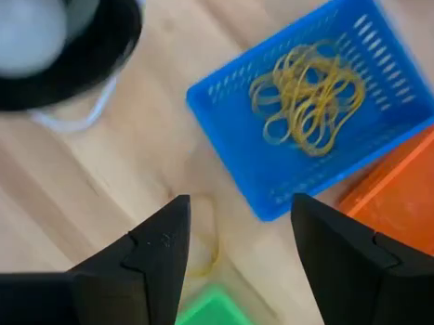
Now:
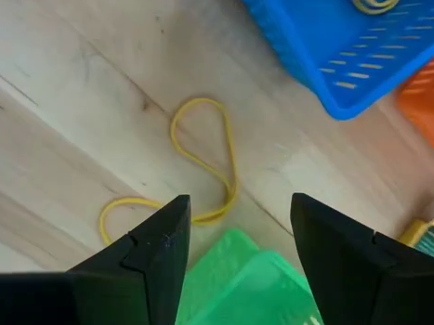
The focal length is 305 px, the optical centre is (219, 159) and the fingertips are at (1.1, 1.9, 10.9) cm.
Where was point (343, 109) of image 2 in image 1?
[268, 214]
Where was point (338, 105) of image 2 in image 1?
[266, 212]
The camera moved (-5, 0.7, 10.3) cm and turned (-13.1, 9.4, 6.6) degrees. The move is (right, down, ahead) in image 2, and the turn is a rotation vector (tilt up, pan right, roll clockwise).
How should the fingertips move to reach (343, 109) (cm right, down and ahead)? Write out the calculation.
Match in image 1: (268, 214)
Lens distortion: small
Corrected for the turn = (268, 214) rotated by (13.1, -9.4, -6.6) degrees = (219, 140)
Parallax in x = 219 − 343 = -124 px
Pixels from centre = 219 − 219 = 0 px
Depth = (focal length × move right − pixels from centre × move ahead) ÷ parallax = (305 × (-5) − 0 × 10.3) ÷ (-124) = (-1525 − 0) ÷ (-124) = -1525 ÷ (-124) = 12.3 cm
Right of the camera = (x − centre x) × depth ÷ focal length = (343 − 219) × 12.3 ÷ 305 = 5.0 cm
Down from the camera = (y − centre y) × depth ÷ focal length = (109 − 159) × 12.3 ÷ 305 = -2.0 cm
Offset = (right, down, depth) − fingertips = (5.0, -2.0, 12.3) − (1.1, 1.9, 10.9) = (3.9, -3.9, 1.4) cm
Between the fingers? no
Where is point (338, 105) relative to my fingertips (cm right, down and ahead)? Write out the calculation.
Match in image 1: (266, 212)
Lens distortion: small
Corrected for the turn = (266, 212) rotated by (13.1, -9.4, -6.6) degrees = (217, 139)
Parallax in x = 217 − 338 = -121 px
Pixels from centre = 217 − 219 = -2 px
Depth = (focal length × move right − pixels from centre × move ahead) ÷ parallax = (305 × (-5) − (-2) × 10.3) ÷ (-121) = (-1525 − (-20.6)) ÷ (-121) = -1504.4 ÷ (-121) = 12.4 cm
Right of the camera = (x − centre x) × depth ÷ focal length = (338 − 219) × 12.4 ÷ 305 = 4.8 cm
Down from the camera = (y − centre y) × depth ÷ focal length = (105 − 159) × 12.4 ÷ 305 = -2.2 cm
Offset = (right, down, depth) − fingertips = (4.8, -2.2, 12.4) − (1.1, 1.9, 10.9) = (3.7, -4.1, 1.5) cm
Between the fingers? no
